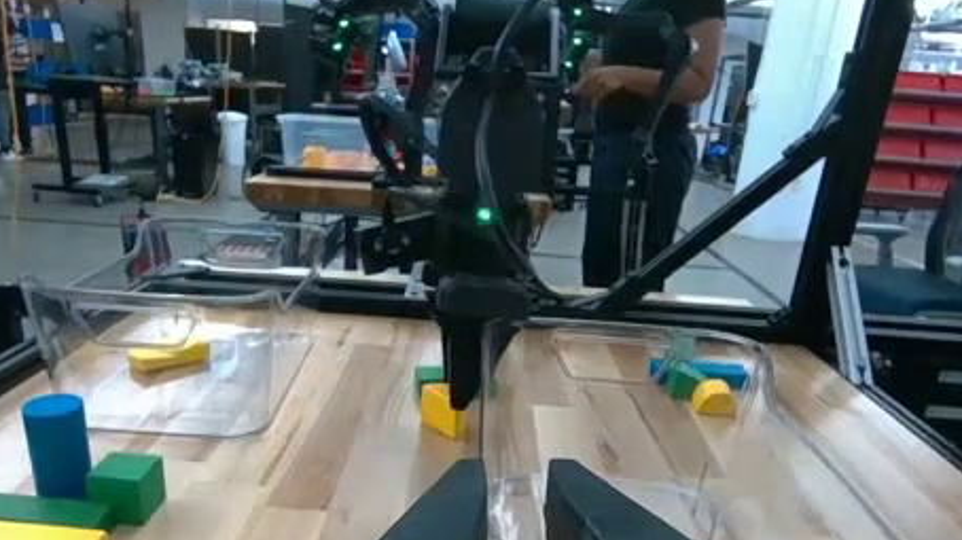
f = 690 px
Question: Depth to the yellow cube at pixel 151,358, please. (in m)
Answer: From where the picture was taken, the yellow cube at pixel 151,358 is about 0.578 m away.

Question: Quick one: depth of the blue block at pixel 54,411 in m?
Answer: Measured from the camera, the blue block at pixel 54,411 is 0.367 m away.

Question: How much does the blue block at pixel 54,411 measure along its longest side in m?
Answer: The longest side of the blue block at pixel 54,411 is approximately 0.058 m.

